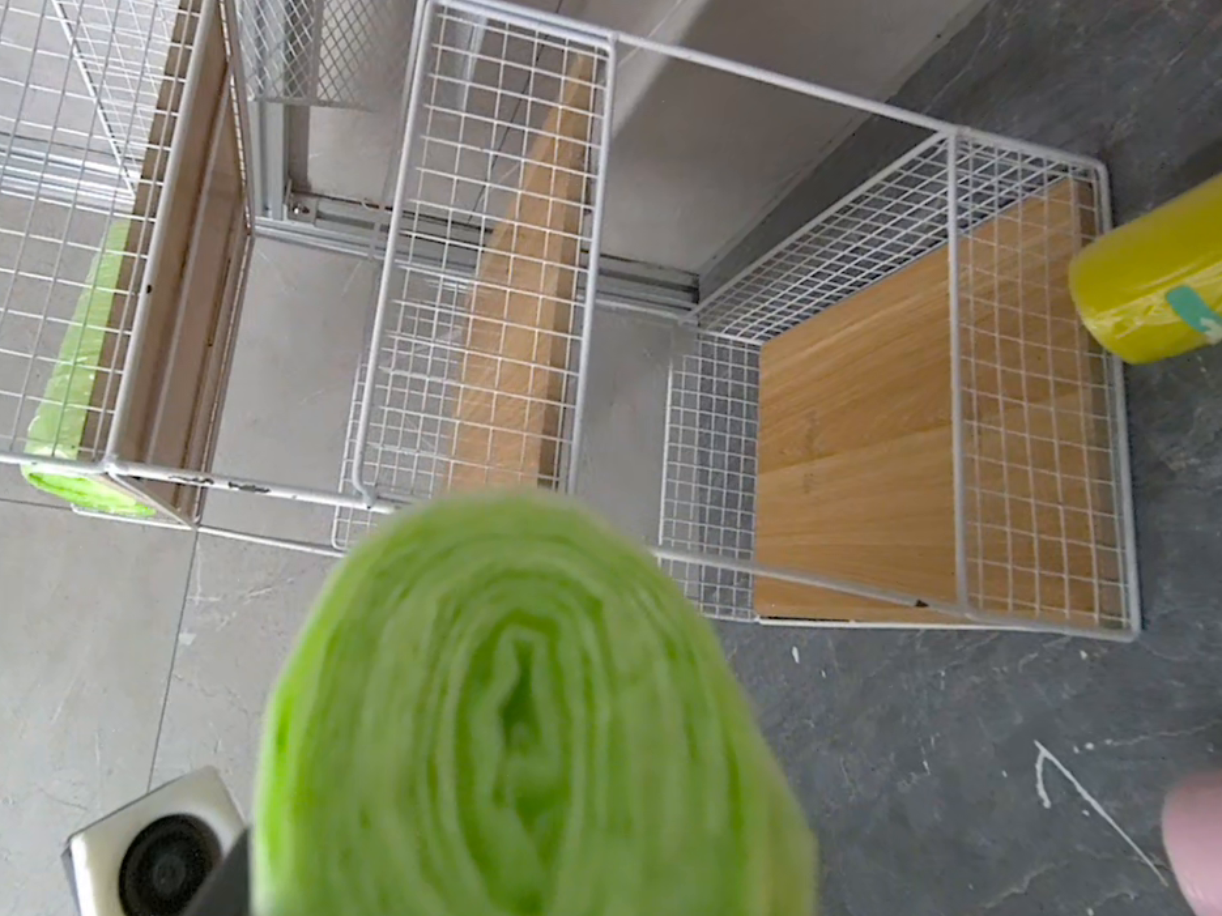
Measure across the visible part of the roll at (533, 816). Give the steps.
True span ≈ 4.3 cm
Endpoints: (255, 816), (800, 816)
Span in the image = 800 − 255 = 545 px
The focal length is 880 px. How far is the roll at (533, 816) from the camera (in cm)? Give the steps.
Distance from the camera = focal length × true span / span in the image = 880 × 4.3 / 545 = 6.9 cm
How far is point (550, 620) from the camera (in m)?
0.076
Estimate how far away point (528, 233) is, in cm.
41.5
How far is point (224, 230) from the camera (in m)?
0.475
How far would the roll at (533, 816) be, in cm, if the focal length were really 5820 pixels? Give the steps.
Distance from the camera = focal length × true span / span in the image = 5820 × 4.3 / 545 = 45.9 cm
